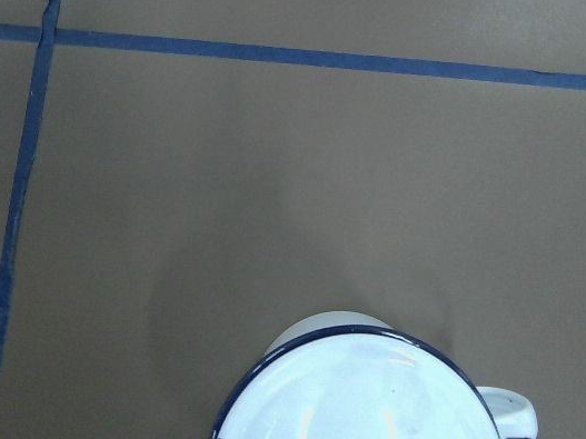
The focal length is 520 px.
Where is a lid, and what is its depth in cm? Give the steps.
Pixel: (404, 395)
Endpoints: (240, 382), (470, 382)
Size in the image = 470 − 240 = 230 px
Actual size ≈ 9.1 cm
Depth = focal length × actual size / size in the image = 520 × 9.1 / 230 = 20.6 cm
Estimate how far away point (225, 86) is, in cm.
30.7
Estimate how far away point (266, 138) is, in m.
0.304
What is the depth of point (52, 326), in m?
0.286
